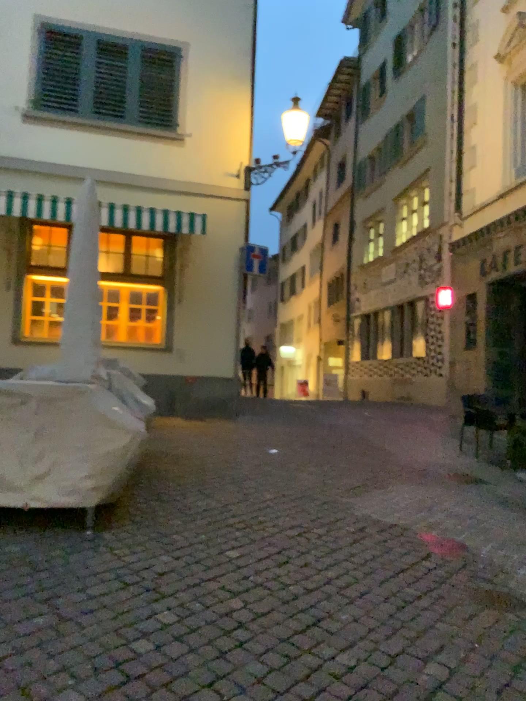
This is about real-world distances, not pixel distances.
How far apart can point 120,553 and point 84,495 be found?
0.51 m

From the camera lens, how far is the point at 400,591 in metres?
3.28

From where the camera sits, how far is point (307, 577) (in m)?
3.34

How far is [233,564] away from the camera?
3.45 metres

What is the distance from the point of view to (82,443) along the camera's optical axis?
3.83 metres

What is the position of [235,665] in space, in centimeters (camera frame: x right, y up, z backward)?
(-11, -133, -242)

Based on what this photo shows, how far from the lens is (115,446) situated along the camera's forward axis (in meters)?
3.86

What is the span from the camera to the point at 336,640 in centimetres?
269

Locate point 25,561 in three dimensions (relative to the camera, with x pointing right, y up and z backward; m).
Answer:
(-1.31, -1.21, -3.24)

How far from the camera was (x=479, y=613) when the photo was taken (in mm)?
3098

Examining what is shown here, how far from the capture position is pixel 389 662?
255 cm

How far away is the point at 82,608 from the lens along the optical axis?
2783mm

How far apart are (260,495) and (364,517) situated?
2.96ft

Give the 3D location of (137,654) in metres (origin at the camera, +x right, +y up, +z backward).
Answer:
(-0.52, -1.29, -2.44)
